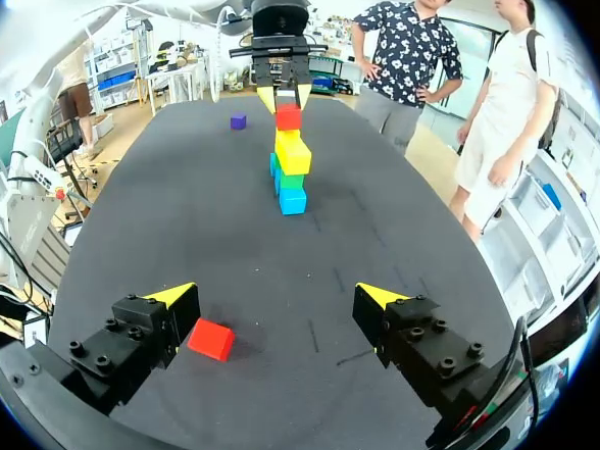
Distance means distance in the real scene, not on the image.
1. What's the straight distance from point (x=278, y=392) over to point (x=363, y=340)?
The distance is about 9.9 cm.
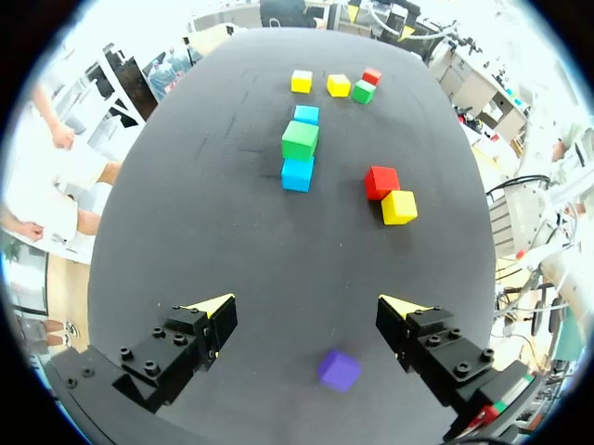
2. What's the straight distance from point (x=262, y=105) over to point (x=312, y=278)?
The distance is about 27.1 cm.
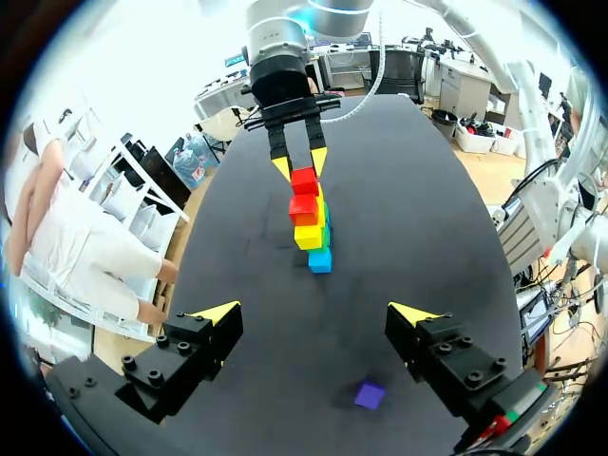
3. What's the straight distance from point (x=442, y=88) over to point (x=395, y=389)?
The distance is about 238.3 cm.
